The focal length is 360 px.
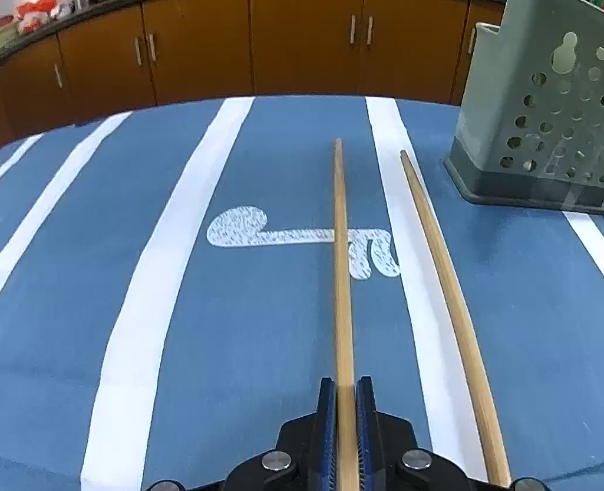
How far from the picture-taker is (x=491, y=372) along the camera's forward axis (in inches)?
5.01

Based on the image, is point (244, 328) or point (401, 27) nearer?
point (244, 328)

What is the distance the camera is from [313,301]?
0.516 ft

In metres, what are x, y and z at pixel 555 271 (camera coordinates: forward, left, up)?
(0.168, -0.140, -0.010)

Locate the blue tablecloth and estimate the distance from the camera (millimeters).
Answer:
[242,340], 144 millimeters

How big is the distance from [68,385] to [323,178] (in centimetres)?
18.3

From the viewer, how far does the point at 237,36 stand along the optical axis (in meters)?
1.122

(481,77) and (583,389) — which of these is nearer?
(583,389)

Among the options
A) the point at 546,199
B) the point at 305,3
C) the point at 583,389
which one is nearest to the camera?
the point at 583,389

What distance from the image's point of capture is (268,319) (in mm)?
151

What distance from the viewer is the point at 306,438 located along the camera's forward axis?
0.264 feet

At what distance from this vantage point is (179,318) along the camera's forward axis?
15.2cm

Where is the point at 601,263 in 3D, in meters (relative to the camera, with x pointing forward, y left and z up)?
(0.172, -0.187, -0.004)

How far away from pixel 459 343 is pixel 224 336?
0.099 m

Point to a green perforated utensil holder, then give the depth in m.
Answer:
(560, 110), 0.160 m

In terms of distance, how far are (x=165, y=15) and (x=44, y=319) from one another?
1.276 meters

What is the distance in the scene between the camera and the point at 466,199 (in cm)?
21.3

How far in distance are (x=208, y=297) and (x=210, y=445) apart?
0.068 m

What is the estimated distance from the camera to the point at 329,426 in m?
0.083
